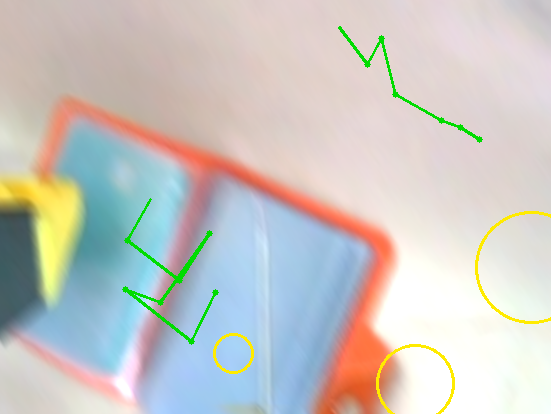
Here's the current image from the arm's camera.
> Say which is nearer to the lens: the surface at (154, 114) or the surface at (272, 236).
The surface at (272, 236).
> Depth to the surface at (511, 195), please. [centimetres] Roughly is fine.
~20 cm.
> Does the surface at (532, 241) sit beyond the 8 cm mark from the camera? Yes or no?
Yes.
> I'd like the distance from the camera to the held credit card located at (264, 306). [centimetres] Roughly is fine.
~24 cm.
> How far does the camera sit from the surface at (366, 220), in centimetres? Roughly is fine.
~23 cm.
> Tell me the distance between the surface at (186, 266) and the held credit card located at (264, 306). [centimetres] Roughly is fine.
~4 cm.
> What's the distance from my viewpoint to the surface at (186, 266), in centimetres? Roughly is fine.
~26 cm.
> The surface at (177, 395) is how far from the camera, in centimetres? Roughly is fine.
~26 cm.
